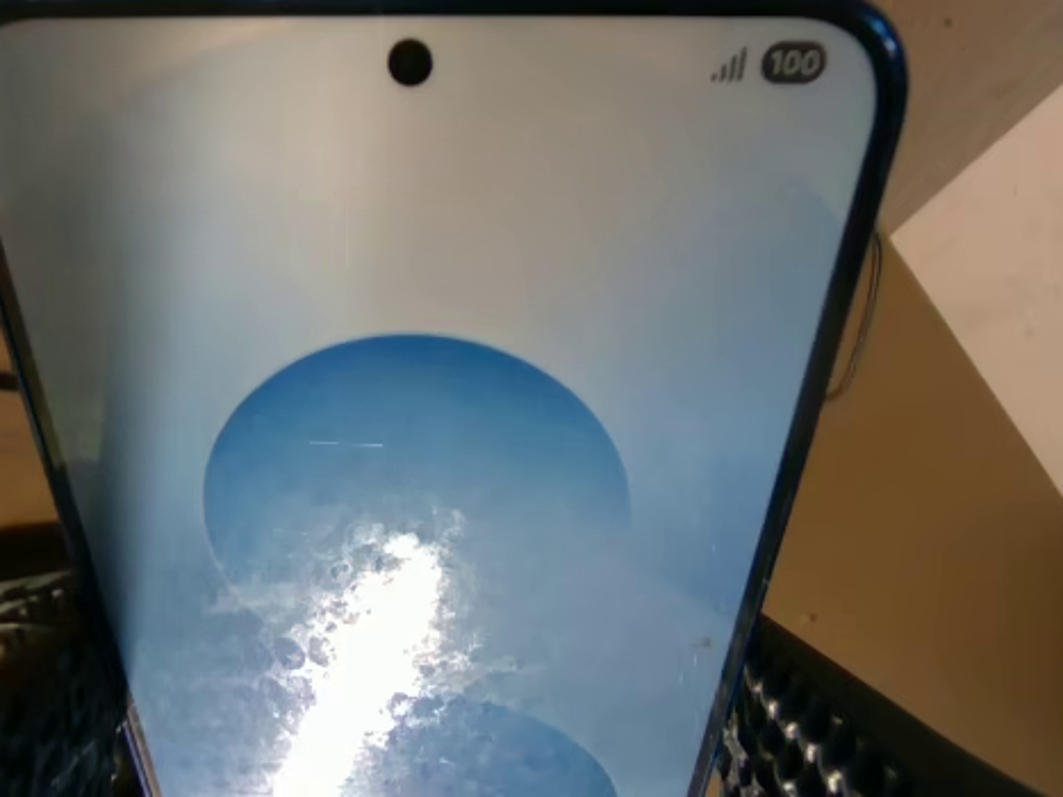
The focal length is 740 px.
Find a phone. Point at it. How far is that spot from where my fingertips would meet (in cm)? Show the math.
Where the fingertips would meet: pixel (417, 650), depth ≈ 9.5 cm
Phone: pixel (426, 237), depth ≈ 6.6 cm
Ahead = object depth - fingertip depth = 6.6 - 9.5 = -2.9 cm
Right of the fingertips ≈ 0.1 cm
Down from the fingertips ≈ -4.7 cm
Total distance = √(ahead² + right² + down²) = √((-2.9)² + 0.1² + (-4.7)²) = 5.5 cm
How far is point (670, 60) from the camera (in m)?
0.06
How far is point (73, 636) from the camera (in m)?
0.08
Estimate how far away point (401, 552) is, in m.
0.08
